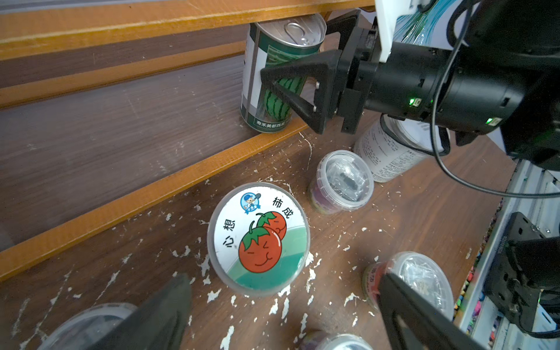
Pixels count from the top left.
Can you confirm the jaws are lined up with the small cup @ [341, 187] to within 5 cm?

nope

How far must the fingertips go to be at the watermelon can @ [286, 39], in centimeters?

17.6 cm

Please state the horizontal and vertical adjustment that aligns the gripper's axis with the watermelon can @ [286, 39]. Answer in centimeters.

right: 0.4 cm and up: 10.8 cm

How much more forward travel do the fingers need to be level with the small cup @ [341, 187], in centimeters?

13.4 cm

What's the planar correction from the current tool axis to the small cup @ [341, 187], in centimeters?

right: 6.8 cm and down: 2.9 cm

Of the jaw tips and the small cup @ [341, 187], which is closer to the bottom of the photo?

the jaw tips

